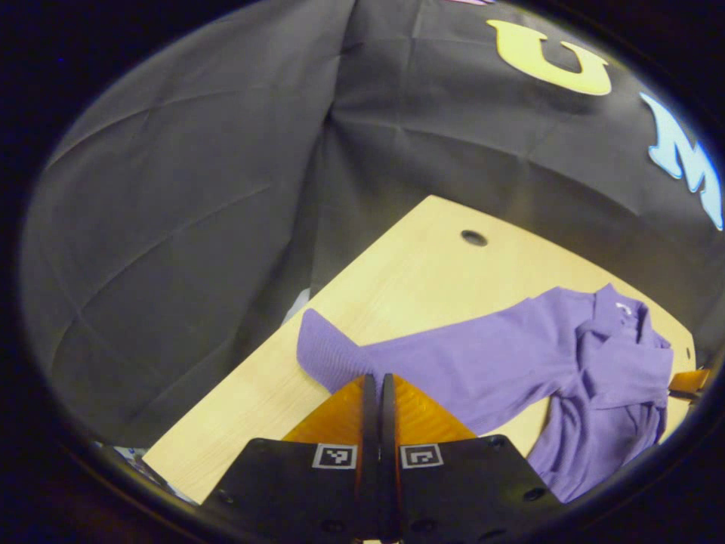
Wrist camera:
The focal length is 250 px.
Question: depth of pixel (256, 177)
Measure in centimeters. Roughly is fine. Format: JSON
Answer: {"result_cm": 64}

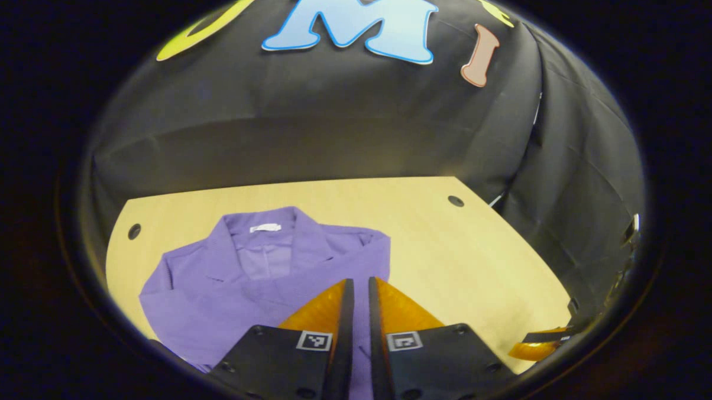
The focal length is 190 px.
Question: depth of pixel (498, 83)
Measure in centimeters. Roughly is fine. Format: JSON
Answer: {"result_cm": 41}

